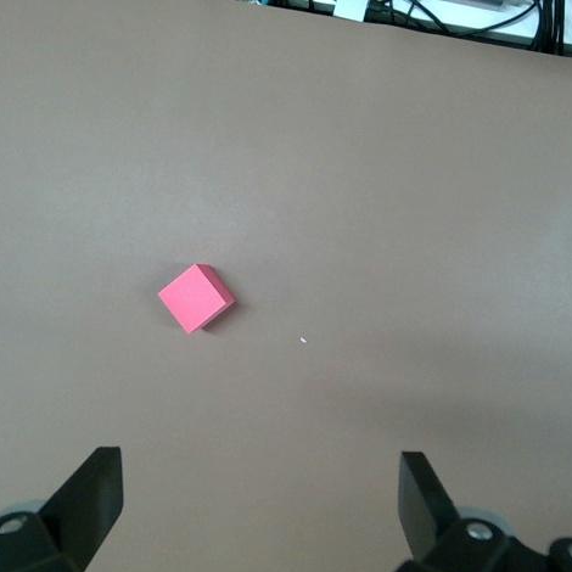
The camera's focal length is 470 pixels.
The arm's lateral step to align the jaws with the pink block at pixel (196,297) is 0.103 metres left.
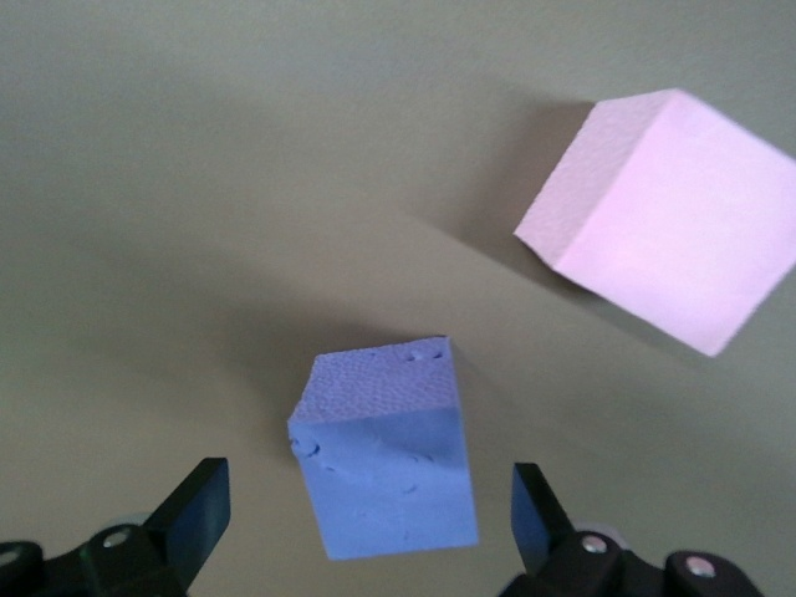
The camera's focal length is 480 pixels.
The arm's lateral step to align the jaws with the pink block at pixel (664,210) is 0.087 metres right.
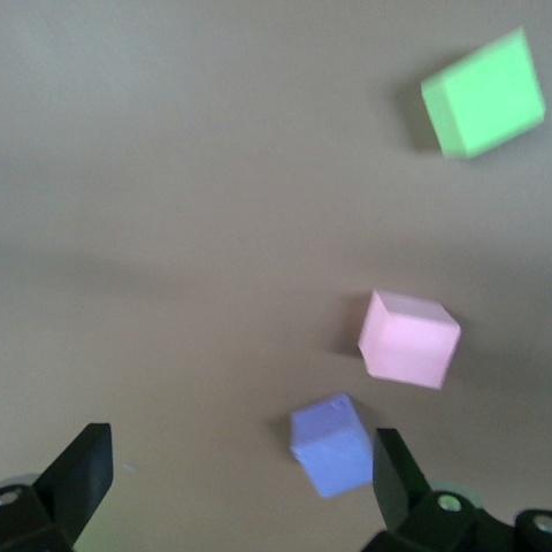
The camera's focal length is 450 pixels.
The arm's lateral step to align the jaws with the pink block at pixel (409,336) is 0.126 metres right.
